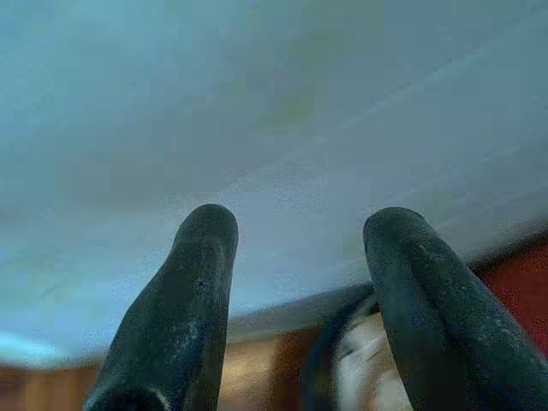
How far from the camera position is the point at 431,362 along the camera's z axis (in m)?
0.065

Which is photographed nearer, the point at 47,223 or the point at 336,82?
the point at 336,82

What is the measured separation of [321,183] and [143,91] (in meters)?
0.107

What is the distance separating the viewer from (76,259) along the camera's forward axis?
23.7cm

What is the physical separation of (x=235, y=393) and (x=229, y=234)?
681 mm

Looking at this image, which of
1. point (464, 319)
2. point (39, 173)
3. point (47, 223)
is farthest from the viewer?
point (47, 223)

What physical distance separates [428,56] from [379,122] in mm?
35

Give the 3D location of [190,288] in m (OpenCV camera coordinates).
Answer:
(-0.016, 0.016, 0.065)

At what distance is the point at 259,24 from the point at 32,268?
236mm

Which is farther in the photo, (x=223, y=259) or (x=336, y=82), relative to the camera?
(x=336, y=82)

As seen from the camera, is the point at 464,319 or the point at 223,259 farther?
the point at 223,259

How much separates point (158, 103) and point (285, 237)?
15.6 cm

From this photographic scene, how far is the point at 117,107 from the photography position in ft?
0.399

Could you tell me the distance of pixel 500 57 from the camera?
0.422 feet

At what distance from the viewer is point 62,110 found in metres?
0.118

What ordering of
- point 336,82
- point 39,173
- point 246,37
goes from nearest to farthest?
1. point 246,37
2. point 336,82
3. point 39,173

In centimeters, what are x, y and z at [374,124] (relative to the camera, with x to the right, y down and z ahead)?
(4.3, -3.5, 15.4)

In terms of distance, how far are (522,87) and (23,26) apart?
0.179m

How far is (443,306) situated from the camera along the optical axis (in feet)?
0.207

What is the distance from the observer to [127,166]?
0.153 m

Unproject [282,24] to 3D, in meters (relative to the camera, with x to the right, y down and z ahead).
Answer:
(0.002, -0.052, 0.101)

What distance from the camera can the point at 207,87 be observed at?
120 millimetres

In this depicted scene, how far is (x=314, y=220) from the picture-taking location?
0.238m
